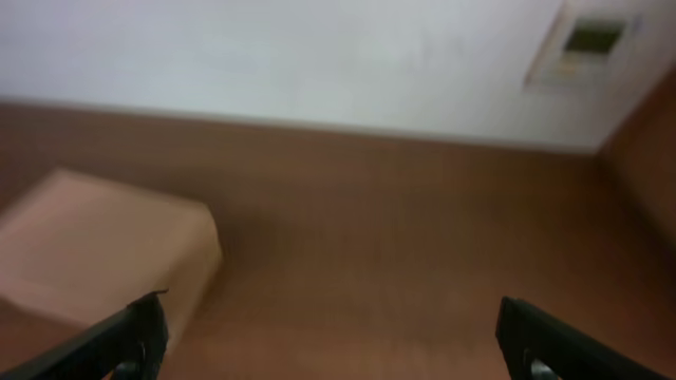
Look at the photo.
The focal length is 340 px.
Tell me the distance from the camera to the point at (543, 330). Use mm. 75mm or so.
Along the viewing direction, how far away is the point at (455, 61) (mm)? It's roughly 589mm from the lens.
The point at (210, 48) is how far from the camera (mm)? 588mm.
Say the depth of the point at (136, 163). Use mm. I'd estimate 587mm.
